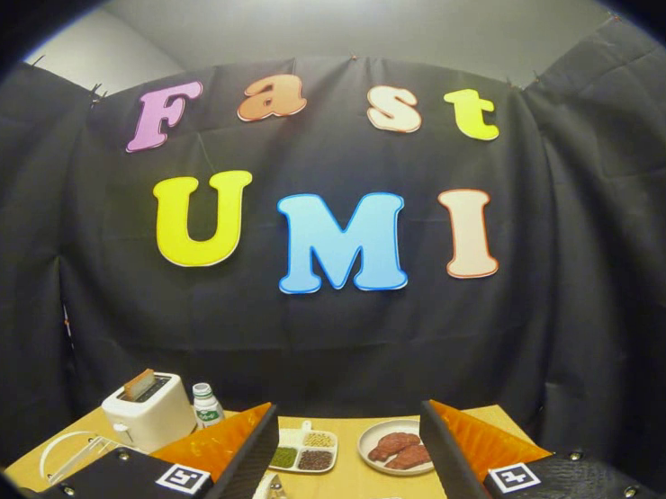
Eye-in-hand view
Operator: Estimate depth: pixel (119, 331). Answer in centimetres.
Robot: Looking through the camera, pixel (119, 331) is about 71 centimetres away.
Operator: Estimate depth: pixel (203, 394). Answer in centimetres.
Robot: Looking through the camera, pixel (203, 394) is about 43 centimetres away.
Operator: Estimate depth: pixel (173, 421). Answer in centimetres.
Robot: Looking through the camera, pixel (173, 421) is about 44 centimetres away.
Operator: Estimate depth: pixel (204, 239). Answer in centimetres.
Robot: Looking through the camera, pixel (204, 239) is about 76 centimetres away.
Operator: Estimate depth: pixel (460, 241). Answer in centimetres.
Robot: Looking through the camera, pixel (460, 241) is about 78 centimetres away.
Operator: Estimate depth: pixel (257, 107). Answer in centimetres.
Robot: Looking through the camera, pixel (257, 107) is about 81 centimetres away.
